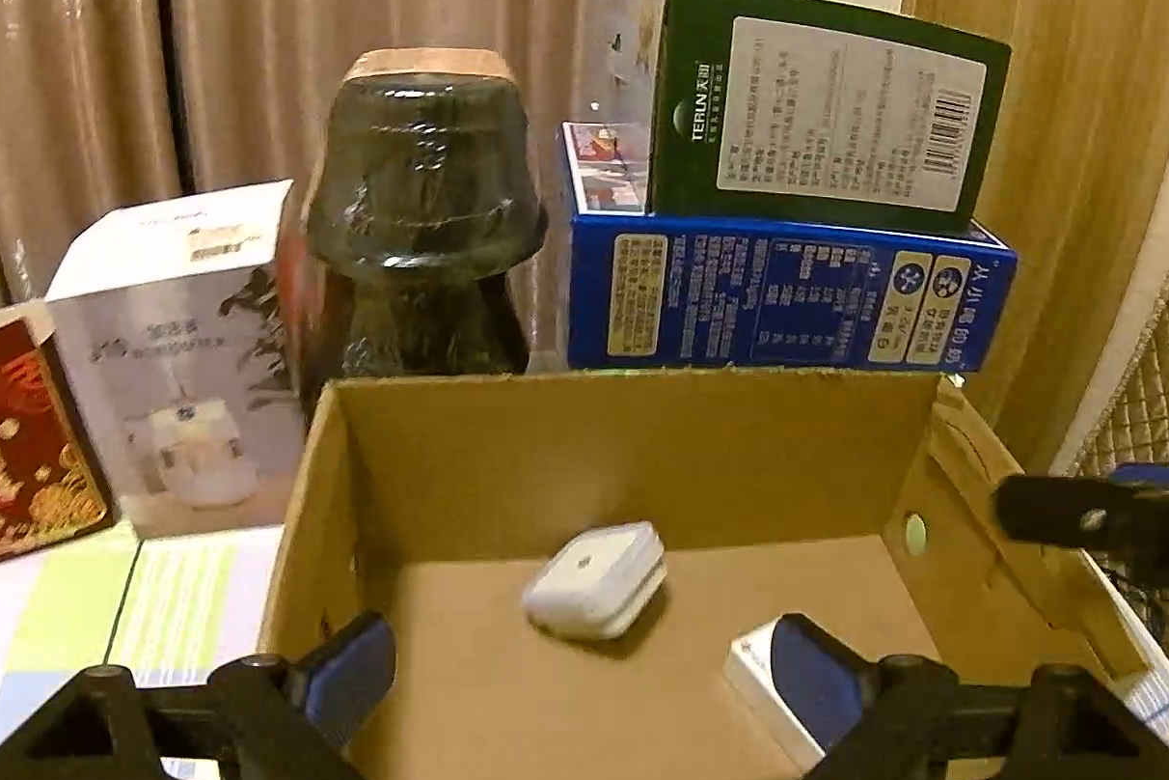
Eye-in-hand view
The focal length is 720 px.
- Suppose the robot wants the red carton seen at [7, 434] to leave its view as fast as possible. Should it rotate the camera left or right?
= right
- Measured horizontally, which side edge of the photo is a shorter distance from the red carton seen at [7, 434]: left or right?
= left
